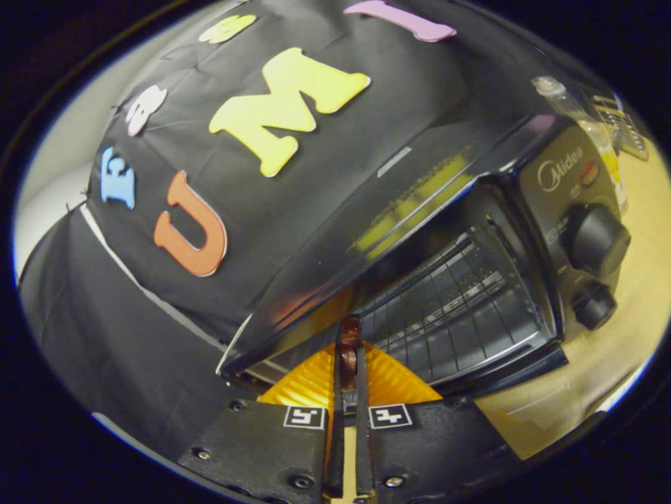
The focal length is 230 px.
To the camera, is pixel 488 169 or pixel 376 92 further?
pixel 376 92

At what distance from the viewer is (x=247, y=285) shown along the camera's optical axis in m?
0.634

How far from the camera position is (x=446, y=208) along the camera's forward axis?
77 mm

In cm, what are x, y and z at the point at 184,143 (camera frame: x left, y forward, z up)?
(44.3, 46.5, 35.8)

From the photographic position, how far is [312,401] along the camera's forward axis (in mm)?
72

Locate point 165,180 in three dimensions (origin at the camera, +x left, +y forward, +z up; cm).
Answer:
(53.4, 51.2, 25.3)

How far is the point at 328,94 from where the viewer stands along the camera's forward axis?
377mm

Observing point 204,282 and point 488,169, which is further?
point 204,282

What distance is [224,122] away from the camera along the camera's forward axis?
437 millimetres

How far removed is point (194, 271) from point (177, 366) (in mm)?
401

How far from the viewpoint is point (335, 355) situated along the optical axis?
114 millimetres

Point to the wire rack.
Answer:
[455, 301]

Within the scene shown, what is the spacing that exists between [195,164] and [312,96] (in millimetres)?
372

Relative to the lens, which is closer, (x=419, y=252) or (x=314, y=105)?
(x=419, y=252)

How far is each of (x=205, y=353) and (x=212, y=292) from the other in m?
0.256

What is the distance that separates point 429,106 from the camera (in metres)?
0.346

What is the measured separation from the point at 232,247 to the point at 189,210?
0.638ft

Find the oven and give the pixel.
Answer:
[525, 231]

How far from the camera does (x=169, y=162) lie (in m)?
0.484
